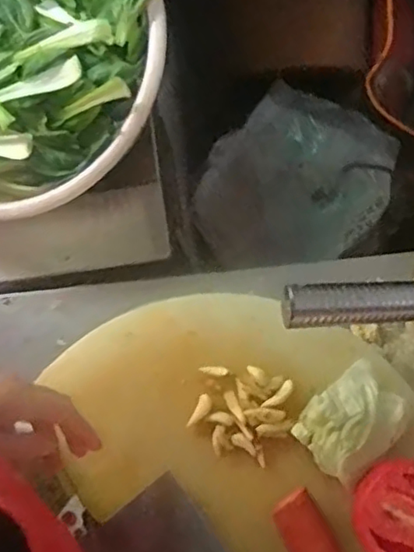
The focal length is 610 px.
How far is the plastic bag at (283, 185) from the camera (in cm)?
107.4
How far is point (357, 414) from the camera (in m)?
0.493
